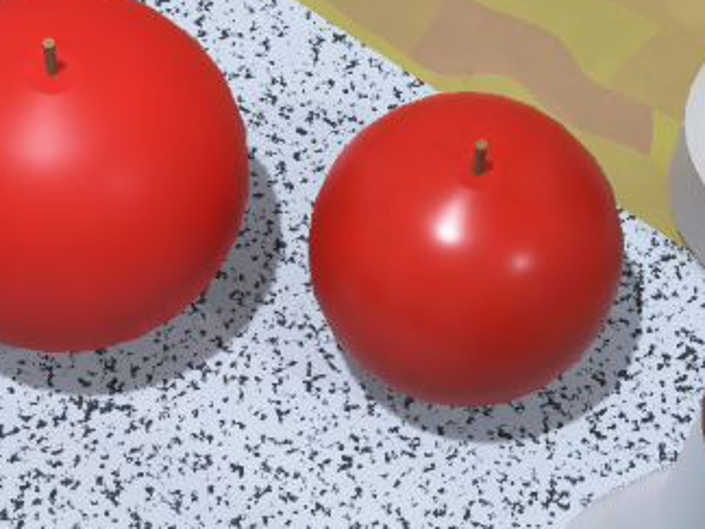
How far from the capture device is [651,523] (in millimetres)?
336

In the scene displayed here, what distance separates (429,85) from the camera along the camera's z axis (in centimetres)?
59.0

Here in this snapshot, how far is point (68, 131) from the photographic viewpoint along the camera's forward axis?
19.20 inches

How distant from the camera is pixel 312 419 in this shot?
54.0cm

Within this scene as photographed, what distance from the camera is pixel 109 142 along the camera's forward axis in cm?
48.9

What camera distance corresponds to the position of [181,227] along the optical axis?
0.499 meters
